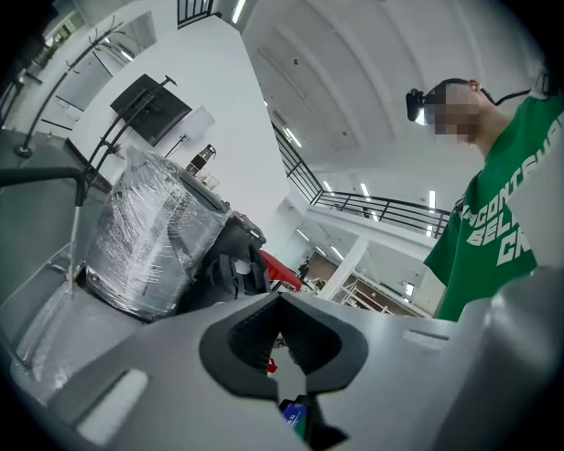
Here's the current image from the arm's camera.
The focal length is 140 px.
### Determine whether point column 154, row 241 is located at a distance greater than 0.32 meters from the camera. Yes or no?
Yes.

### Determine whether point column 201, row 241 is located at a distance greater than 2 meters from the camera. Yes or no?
No.

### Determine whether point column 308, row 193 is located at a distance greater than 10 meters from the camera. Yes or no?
No.

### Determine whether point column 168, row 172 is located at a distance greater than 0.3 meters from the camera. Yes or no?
Yes.

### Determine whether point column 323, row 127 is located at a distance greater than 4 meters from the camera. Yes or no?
Yes.

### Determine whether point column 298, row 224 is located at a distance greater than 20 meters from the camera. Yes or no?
No.

